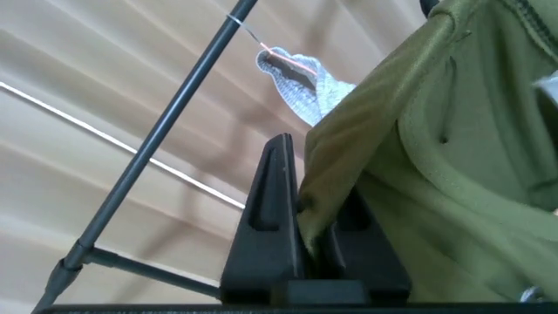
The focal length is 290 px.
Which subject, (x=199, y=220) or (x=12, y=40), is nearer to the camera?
(x=12, y=40)

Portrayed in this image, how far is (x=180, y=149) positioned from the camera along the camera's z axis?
65.6 cm

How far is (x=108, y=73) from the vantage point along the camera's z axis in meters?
0.565

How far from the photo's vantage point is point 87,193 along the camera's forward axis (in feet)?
1.984

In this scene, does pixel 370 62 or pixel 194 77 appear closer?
pixel 194 77

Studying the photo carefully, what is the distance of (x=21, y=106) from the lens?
1.647ft

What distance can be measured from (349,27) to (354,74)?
0.136 meters

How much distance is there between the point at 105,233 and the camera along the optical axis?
0.618 metres

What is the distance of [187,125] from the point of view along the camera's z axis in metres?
0.685

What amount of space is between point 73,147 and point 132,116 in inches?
5.02

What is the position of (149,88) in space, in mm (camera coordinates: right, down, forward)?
(-283, -147, 609)

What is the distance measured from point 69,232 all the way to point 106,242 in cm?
7.5

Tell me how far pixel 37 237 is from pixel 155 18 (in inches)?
19.95

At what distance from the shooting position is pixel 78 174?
1.920ft

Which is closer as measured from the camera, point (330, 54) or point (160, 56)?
point (160, 56)

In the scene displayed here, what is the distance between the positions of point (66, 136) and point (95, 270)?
329 millimetres

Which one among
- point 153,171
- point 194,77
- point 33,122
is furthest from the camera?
point 153,171

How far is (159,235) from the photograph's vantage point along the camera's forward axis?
704mm

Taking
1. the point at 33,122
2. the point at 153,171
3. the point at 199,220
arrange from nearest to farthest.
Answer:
the point at 33,122
the point at 153,171
the point at 199,220

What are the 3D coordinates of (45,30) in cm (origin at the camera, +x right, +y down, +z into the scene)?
(-42.1, -22.6, 49.9)

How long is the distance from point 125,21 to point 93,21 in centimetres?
5.5

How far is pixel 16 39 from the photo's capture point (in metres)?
0.484

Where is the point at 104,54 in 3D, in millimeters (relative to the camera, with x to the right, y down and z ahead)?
(-347, -200, 550)
